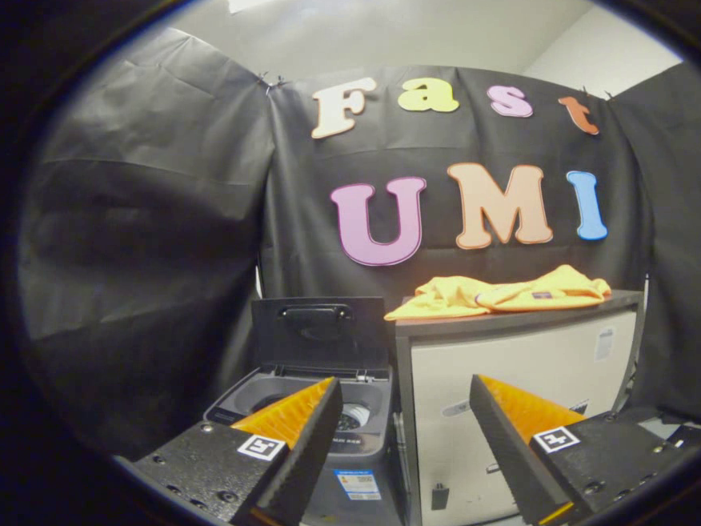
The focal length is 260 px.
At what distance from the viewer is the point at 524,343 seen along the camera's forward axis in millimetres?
234

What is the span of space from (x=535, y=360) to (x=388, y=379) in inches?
15.13

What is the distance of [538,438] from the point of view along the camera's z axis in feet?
0.164

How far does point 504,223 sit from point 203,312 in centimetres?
98.9

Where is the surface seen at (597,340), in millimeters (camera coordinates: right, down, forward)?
(303, 112, 206)

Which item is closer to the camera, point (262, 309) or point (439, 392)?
point (439, 392)

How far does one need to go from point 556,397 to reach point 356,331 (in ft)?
1.475

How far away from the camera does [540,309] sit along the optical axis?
0.771 ft

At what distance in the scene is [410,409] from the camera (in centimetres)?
26.3

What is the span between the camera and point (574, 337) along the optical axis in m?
0.216

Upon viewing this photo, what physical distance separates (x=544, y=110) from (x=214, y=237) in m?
1.408

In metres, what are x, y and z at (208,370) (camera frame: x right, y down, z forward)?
(-0.437, 0.340, 0.628)

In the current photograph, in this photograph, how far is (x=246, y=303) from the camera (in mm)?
813

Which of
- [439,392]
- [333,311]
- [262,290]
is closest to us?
[439,392]

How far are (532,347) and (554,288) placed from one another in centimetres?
10.8

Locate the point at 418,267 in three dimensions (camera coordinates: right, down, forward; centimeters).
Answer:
(22.3, 1.7, 84.1)

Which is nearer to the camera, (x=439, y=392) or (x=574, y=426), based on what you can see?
(x=574, y=426)

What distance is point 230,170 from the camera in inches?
29.30

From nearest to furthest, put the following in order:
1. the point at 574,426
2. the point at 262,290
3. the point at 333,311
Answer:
the point at 574,426
the point at 333,311
the point at 262,290

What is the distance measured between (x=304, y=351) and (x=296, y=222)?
51.4cm

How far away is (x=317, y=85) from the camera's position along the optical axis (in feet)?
3.193

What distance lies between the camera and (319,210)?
3.059ft

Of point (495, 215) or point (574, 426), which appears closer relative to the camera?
point (574, 426)
